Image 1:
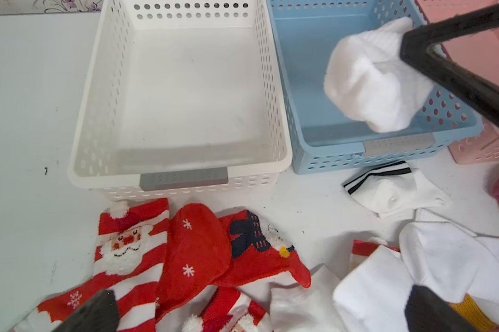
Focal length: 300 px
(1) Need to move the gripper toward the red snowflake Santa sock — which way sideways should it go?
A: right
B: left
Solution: B
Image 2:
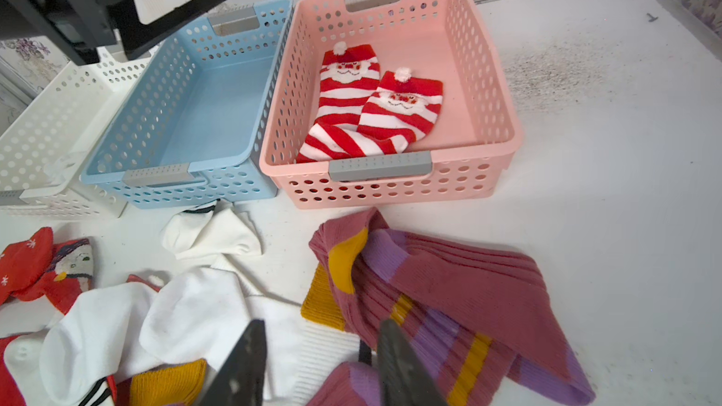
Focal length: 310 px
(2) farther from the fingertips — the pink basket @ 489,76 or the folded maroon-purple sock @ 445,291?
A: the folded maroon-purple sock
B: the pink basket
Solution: B
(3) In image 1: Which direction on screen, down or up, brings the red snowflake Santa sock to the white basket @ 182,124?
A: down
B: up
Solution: B
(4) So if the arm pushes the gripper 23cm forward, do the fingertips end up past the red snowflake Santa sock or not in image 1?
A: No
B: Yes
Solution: B
